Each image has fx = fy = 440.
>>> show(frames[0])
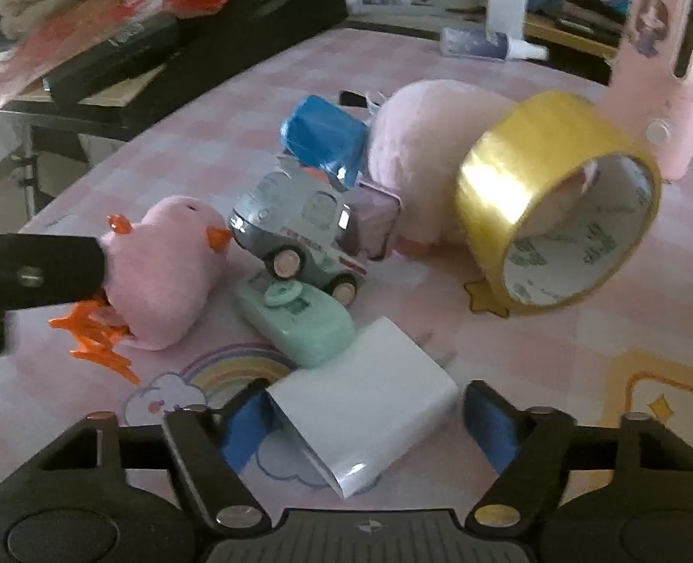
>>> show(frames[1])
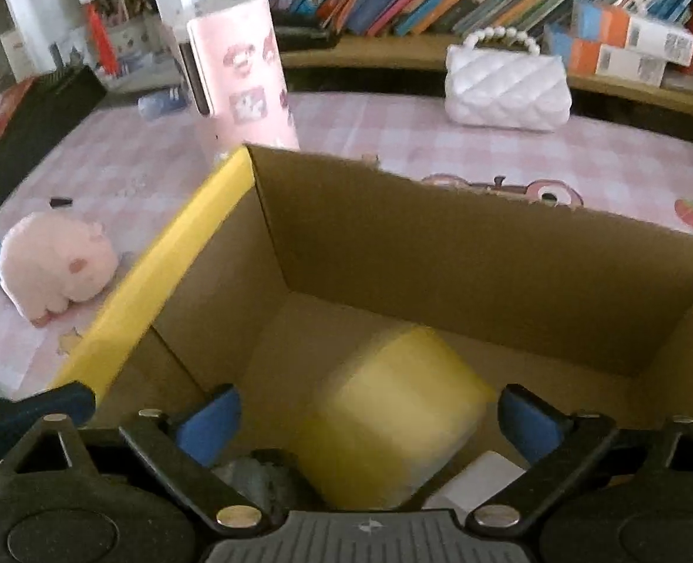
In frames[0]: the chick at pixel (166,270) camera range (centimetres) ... 16.3
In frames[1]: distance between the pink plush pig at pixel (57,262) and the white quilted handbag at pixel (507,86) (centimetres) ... 42.0
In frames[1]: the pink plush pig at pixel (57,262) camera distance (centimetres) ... 28.0
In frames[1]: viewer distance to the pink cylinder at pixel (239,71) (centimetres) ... 29.4
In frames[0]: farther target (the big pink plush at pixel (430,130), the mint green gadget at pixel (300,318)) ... big pink plush
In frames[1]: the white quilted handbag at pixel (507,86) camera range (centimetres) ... 37.3
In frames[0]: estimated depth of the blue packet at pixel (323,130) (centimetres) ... 21.4
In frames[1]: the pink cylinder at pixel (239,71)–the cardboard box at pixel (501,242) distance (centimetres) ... 22.9
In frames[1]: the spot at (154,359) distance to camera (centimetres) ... 18.4
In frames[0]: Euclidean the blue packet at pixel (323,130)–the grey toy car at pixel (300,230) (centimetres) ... 8.0
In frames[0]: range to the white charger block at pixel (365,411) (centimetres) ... 12.1
